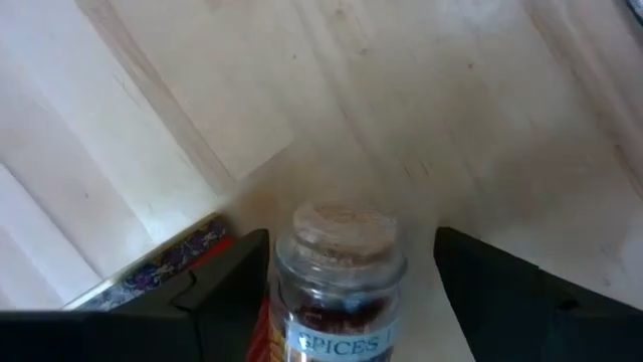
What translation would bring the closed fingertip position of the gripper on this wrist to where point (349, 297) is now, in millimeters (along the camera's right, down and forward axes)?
(-4, 11, -24)

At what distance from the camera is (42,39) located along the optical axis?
0.418 feet

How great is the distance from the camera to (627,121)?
0.270 ft

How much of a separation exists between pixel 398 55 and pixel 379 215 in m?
0.048

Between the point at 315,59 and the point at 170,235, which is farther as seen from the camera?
the point at 170,235

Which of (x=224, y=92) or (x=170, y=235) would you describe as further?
(x=170, y=235)

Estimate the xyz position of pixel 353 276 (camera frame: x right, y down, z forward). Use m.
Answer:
(0.008, 0.024, 0.086)

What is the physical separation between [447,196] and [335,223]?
0.121ft

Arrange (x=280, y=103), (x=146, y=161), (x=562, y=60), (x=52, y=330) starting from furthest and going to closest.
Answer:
1. (x=146, y=161)
2. (x=280, y=103)
3. (x=562, y=60)
4. (x=52, y=330)

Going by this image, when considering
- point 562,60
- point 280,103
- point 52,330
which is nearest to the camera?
point 52,330

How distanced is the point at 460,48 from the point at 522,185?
0.141ft

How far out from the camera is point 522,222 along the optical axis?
97 mm

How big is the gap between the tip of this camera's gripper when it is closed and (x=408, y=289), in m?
0.027

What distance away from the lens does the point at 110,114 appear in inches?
5.08

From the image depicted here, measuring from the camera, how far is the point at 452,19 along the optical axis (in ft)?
0.285

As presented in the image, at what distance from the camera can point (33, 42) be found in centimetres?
12.9

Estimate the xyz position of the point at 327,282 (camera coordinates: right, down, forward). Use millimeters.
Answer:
(1, 26, 86)

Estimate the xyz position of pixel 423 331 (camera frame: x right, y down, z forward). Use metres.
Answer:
(0.036, 0.054, 0.118)

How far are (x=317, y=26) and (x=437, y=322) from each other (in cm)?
10.7

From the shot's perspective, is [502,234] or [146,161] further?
[146,161]

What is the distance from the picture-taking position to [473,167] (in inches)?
3.79

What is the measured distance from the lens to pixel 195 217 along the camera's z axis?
0.434 ft

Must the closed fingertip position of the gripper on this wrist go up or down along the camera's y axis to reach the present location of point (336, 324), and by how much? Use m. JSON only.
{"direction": "down", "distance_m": 0.017}

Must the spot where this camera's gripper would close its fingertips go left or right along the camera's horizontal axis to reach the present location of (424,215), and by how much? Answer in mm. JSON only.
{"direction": "right", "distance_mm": 22}

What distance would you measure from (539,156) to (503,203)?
1.6 cm

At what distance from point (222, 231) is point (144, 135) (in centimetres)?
4.9

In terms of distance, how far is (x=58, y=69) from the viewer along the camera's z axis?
13.0 cm
